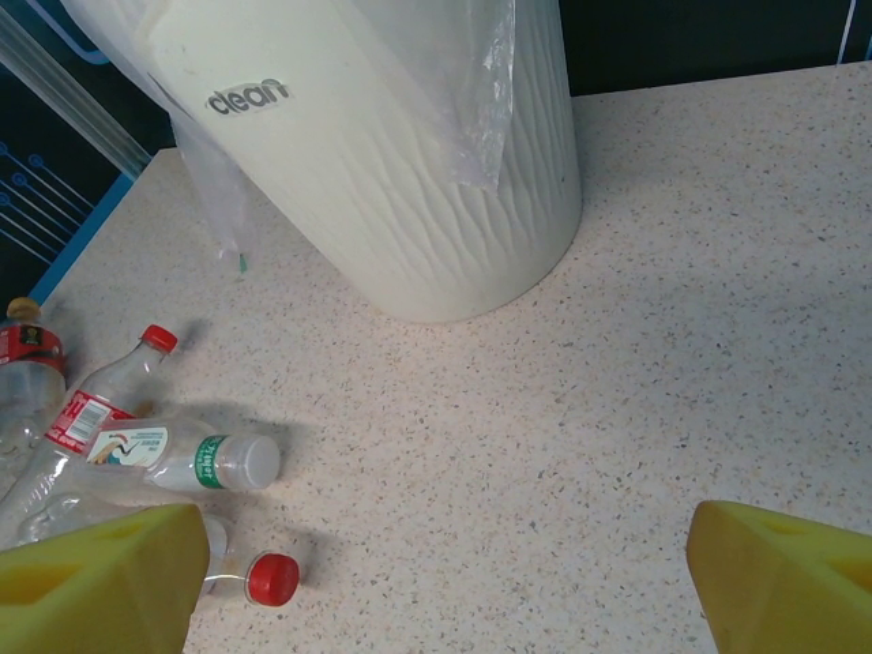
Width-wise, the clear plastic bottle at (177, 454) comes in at 5.5 centimetres.
